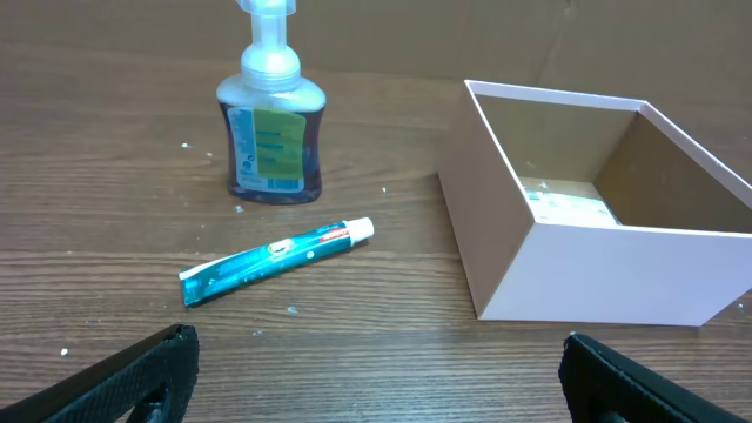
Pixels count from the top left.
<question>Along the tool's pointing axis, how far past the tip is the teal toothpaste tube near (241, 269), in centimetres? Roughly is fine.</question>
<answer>15 cm</answer>
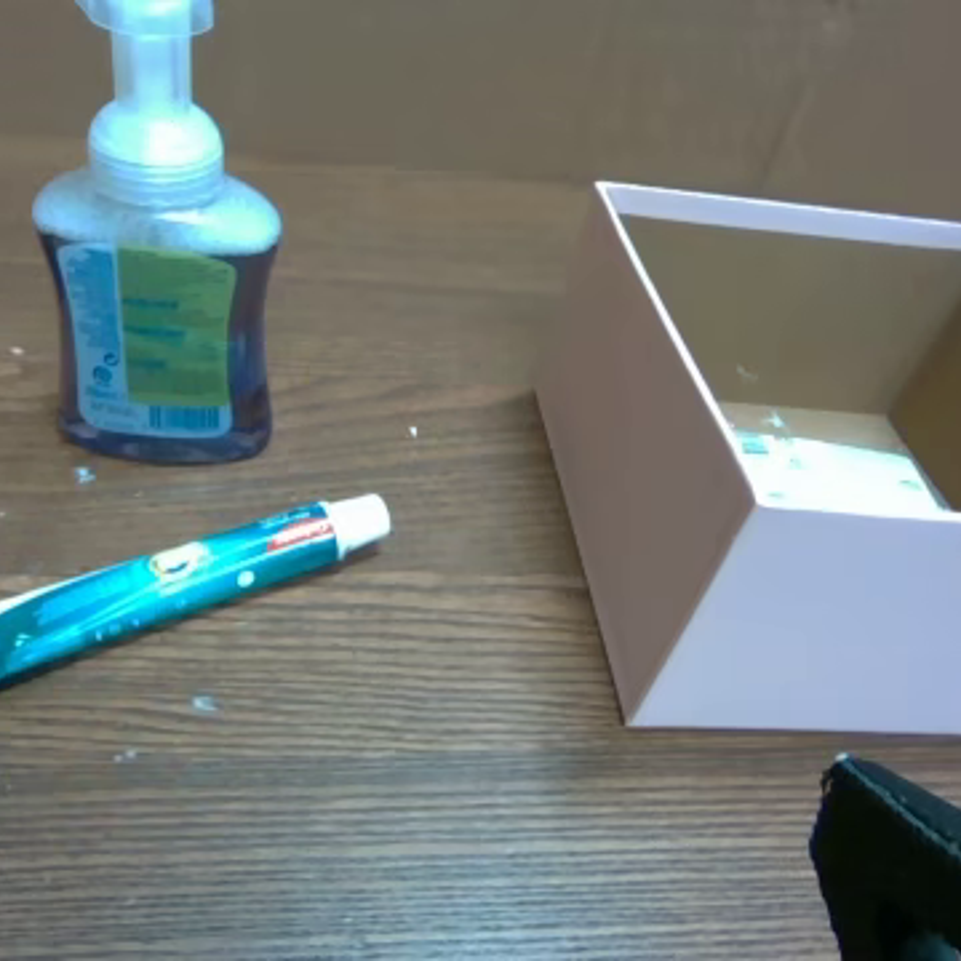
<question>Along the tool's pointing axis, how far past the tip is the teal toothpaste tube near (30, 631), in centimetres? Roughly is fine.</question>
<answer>15 cm</answer>
